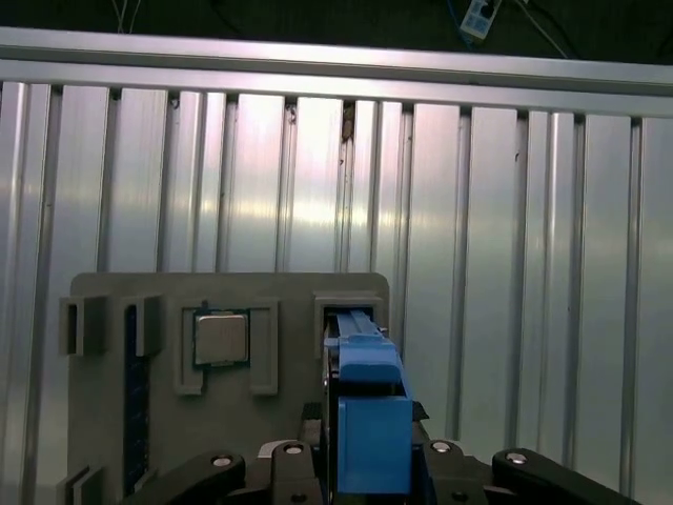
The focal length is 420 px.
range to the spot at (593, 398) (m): 0.281
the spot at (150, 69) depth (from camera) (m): 0.284
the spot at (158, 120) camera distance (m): 0.284
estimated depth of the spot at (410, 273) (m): 0.282
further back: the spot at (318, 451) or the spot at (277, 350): spot at (277, 350)
